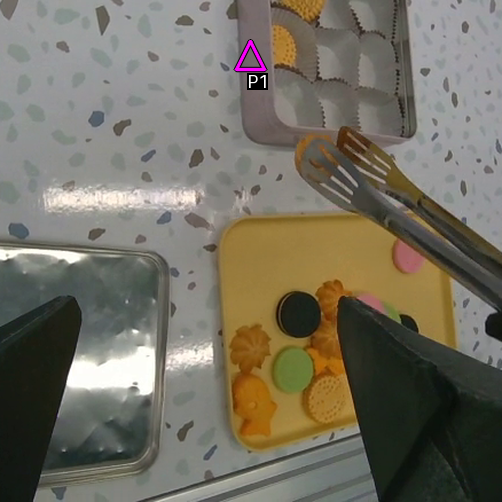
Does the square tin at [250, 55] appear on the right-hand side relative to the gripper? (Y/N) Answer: Y
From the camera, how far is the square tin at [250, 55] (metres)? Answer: 0.428
